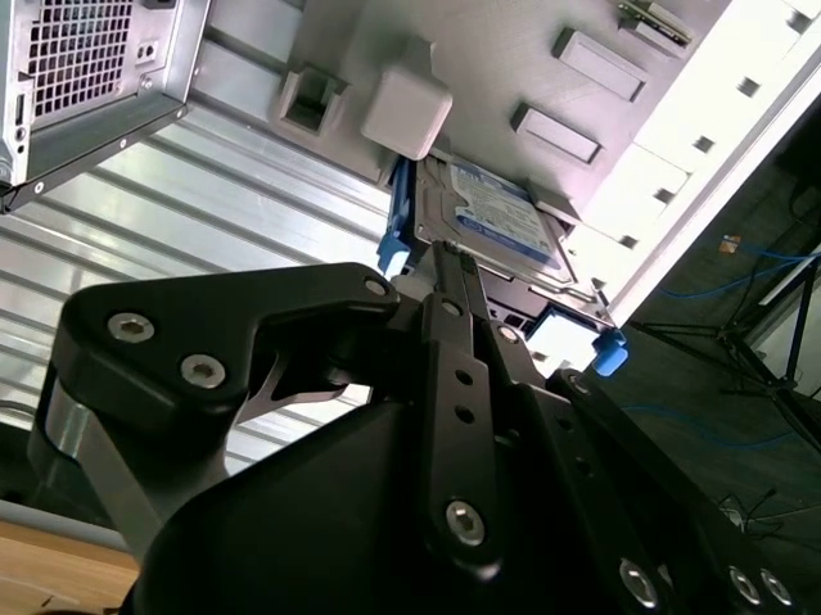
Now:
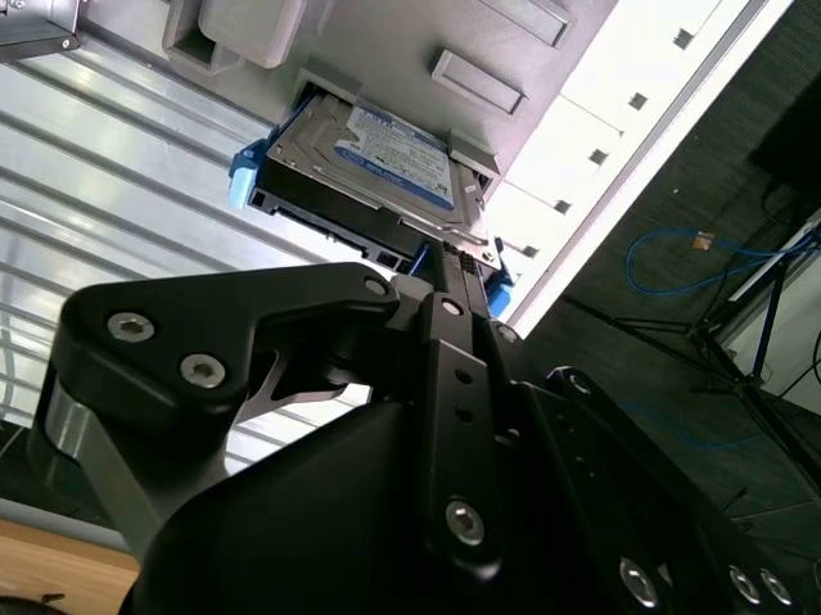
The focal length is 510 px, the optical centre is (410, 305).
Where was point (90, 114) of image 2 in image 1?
[191, 172]
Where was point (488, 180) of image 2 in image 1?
[571, 226]
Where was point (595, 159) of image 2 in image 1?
[661, 198]
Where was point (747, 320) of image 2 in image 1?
[776, 322]
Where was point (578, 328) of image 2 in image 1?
hidden
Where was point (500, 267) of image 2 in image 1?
[612, 324]
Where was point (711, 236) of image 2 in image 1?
[737, 240]
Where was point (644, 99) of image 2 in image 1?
[711, 143]
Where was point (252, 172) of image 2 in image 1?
[407, 254]
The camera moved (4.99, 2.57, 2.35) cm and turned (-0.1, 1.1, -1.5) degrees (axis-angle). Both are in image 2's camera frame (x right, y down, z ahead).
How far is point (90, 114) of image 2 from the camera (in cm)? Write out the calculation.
Same point in image 1: (191, 172)
Lens distortion: small
Without the rotation = (191, 172) rotated by (0.1, -1.1, 1.5) degrees = (183, 164)
Shift in x = 183 - 90 = 93 px
Pixels from centre = 183 - 410 = -227 px
Depth = (focal length · move right - pixels from centre · move ahead) / shift = (510 · 4.99 - (-227) · 2.35) / 93 = (2544.9 - (-533.45)) / 93 = 3078.35 / 93 = 33.1 cm
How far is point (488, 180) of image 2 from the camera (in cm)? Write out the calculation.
Same point in image 1: (571, 226)
Lens distortion: small
Without the rotation = (571, 226) rotated by (0.1, -1.1, 1.5) degrees = (562, 230)
Shift in x = 562 - 488 = 74 px
Pixels from centre = 562 - 410 = 152 px
Depth = (focal length · move right - pixels from centre · move ahead) / shift = (510 · 4.99 - 152 · 2.35) / 74 = (2544.9 - 357.2) / 74 = 2187.7 / 74 = 29.6 cm
